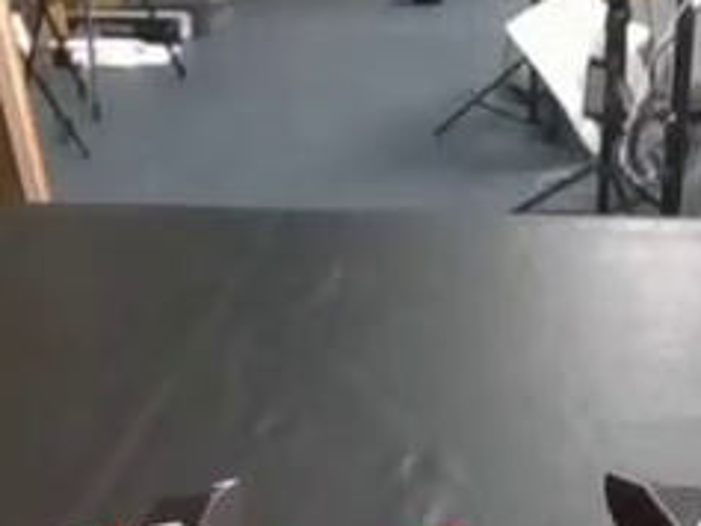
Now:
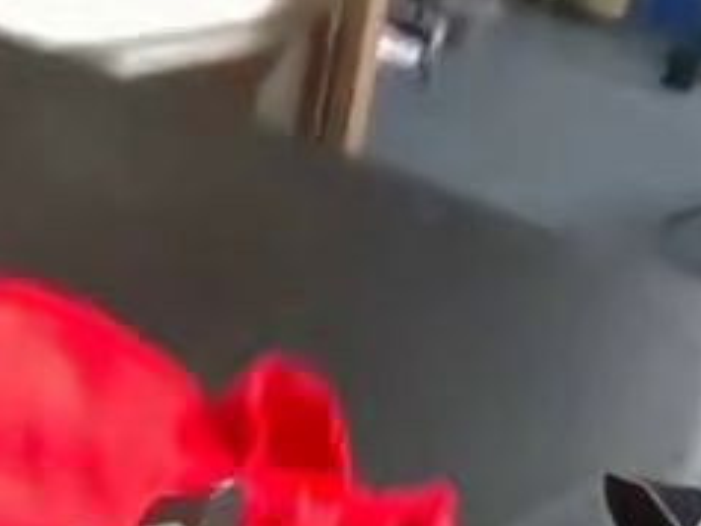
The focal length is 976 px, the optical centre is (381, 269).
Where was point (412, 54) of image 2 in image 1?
[161, 54]
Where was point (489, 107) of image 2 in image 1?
[252, 81]
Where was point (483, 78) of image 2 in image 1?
[239, 55]
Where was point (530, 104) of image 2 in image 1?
[291, 65]
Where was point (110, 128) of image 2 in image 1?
out of view
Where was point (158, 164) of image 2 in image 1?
out of view
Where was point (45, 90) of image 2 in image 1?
out of view
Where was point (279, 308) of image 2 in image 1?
out of view
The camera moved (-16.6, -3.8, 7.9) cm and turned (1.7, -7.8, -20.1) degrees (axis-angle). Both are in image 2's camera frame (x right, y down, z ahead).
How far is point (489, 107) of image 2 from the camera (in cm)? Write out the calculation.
Match in image 1: (252, 81)
Lens distortion: small
Corrected for the turn = (252, 81) rotated by (-1.7, 7.8, 20.1) degrees = (450, 102)
Parallax in x = 450 − 489 = -39 px
Pixels from centre = 450 − 381 = 69 px
Depth = (focal length × move right − pixels from centre × move ahead) / parallax = (976 × (-16.6) − 69 × 7.9) / (-39) = (-16201.6 − 545.1) / (-39) = -16746.7 / (-39) = 429.4 cm
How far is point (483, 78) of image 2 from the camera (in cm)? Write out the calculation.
Match in image 1: (239, 55)
Lens distortion: small
Corrected for the turn = (239, 55) rotated by (-1.7, 7.8, 20.1) degrees = (447, 73)
Parallax in x = 447 − 483 = -36 px
Pixels from centre = 447 − 381 = 66 px
Depth = (focal length × move right − pixels from centre × move ahead) / parallax = (976 × (-16.6) − 66 × 7.9) / (-36) = (-16201.6 − 521.4) / (-36) = -16723 / (-36) = 464.5 cm
